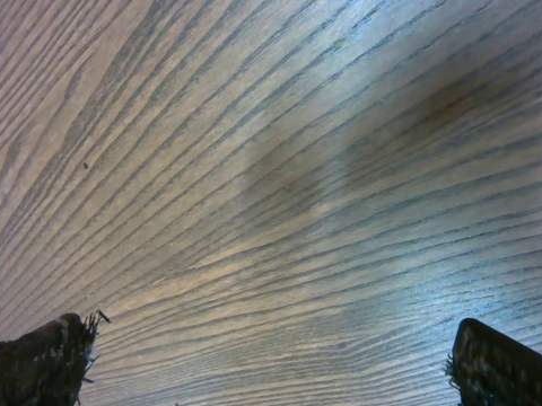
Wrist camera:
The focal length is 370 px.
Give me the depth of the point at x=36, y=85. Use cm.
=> 20.2
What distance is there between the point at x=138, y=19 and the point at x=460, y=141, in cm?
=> 14.8
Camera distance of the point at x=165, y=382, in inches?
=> 10.3
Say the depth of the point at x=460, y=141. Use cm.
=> 13.7
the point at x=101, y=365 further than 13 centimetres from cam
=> Yep.
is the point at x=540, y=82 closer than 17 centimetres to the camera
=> Yep.
